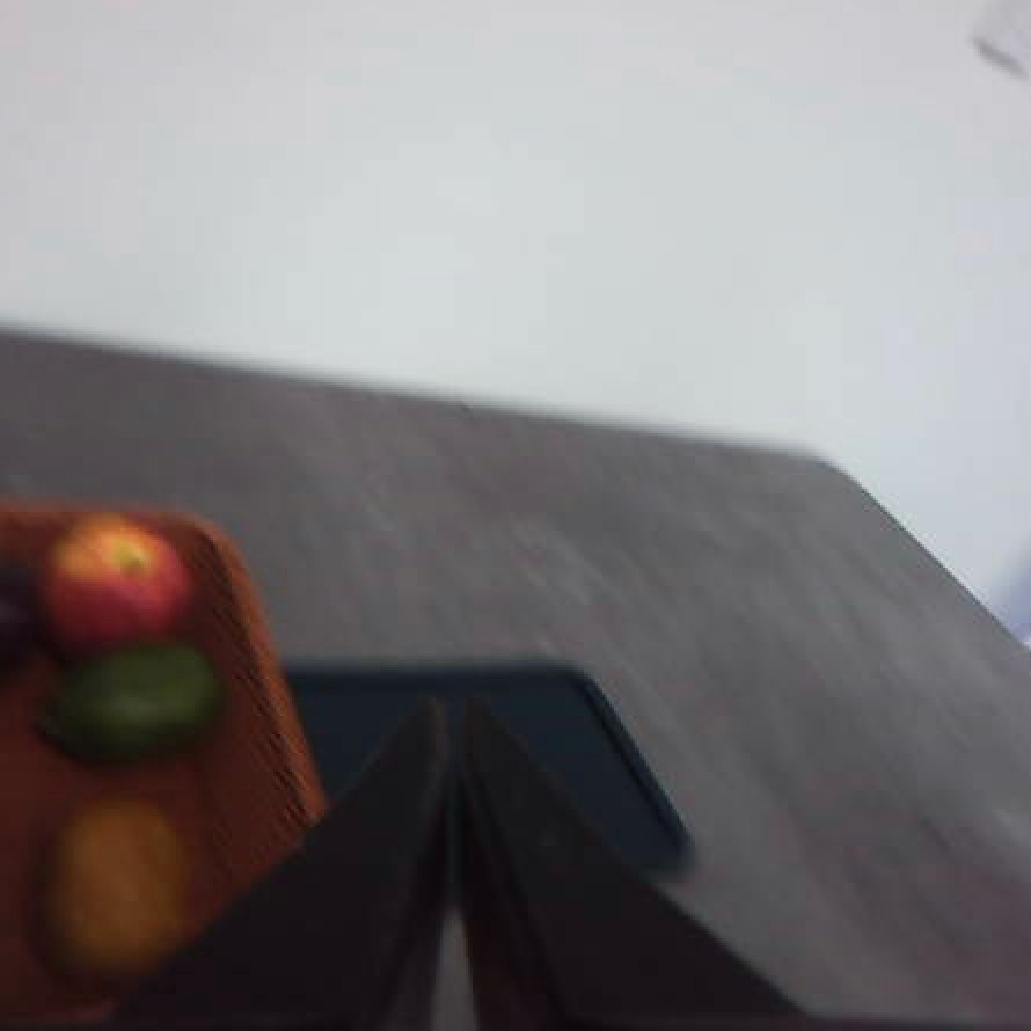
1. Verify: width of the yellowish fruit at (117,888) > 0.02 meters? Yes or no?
yes
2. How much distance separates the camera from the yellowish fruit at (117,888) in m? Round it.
Maybe 0.41 meters.
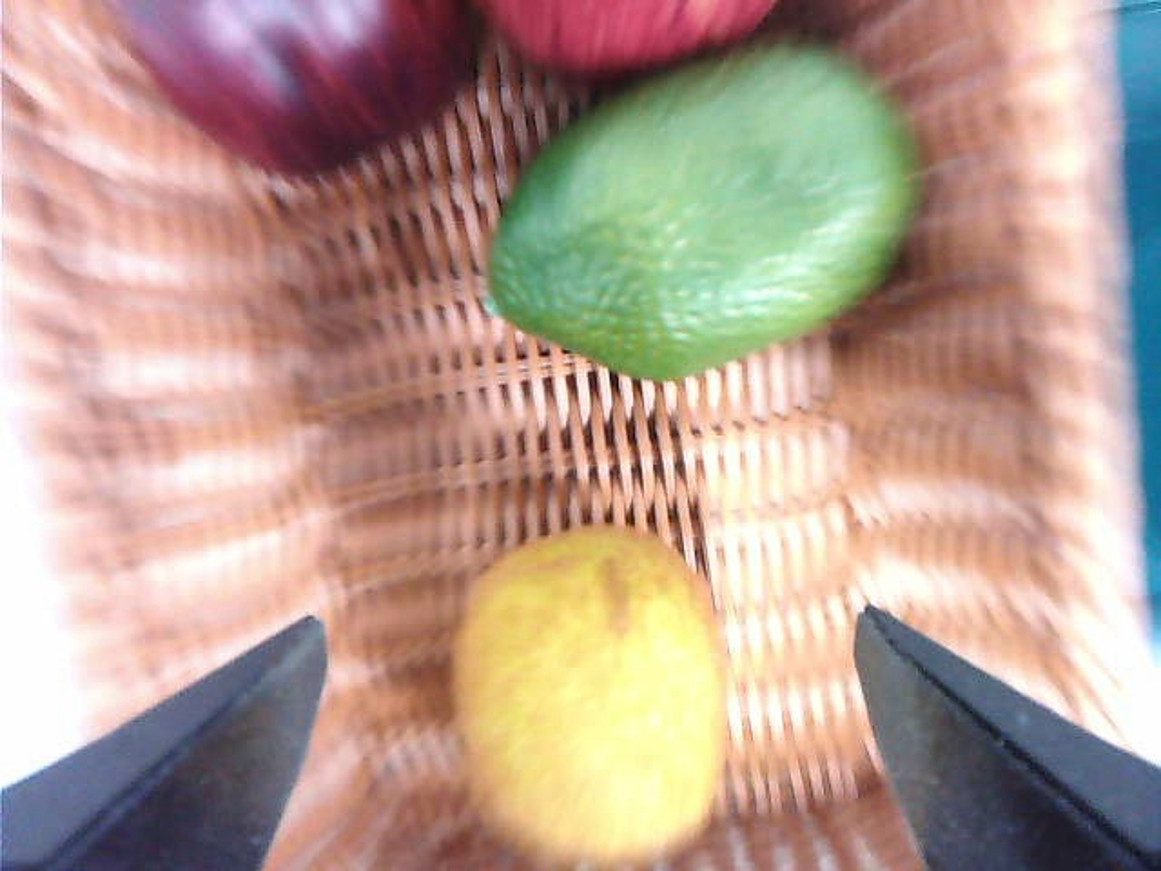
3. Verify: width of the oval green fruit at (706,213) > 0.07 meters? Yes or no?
no
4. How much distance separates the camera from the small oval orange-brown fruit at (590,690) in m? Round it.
Maybe 0.16 meters.
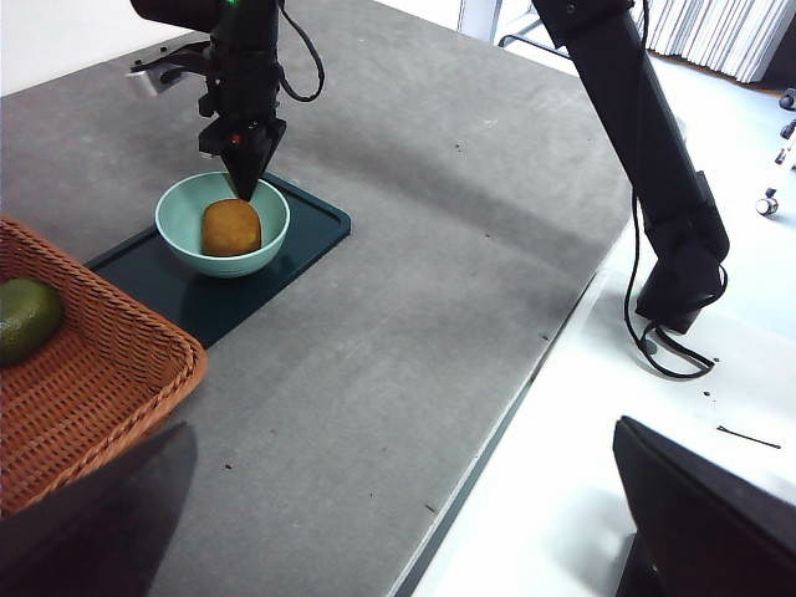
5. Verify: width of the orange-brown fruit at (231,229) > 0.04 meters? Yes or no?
yes
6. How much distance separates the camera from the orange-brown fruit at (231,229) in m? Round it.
Maybe 0.54 meters.
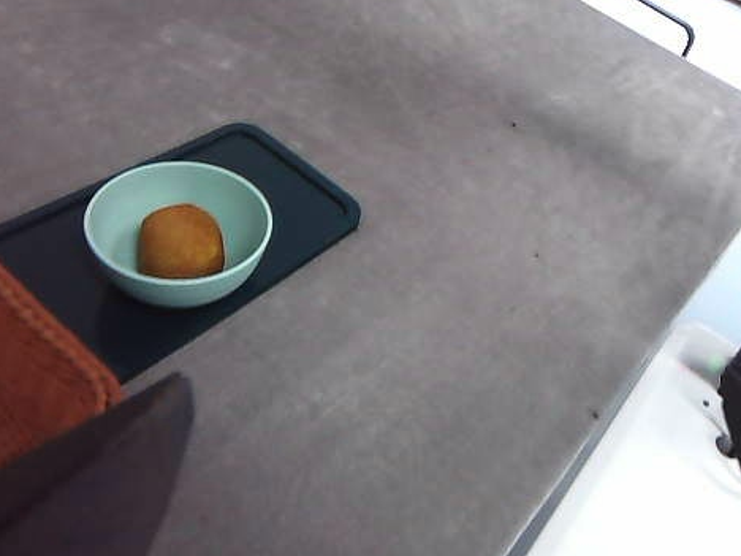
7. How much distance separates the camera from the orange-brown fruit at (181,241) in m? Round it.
Maybe 0.50 meters.
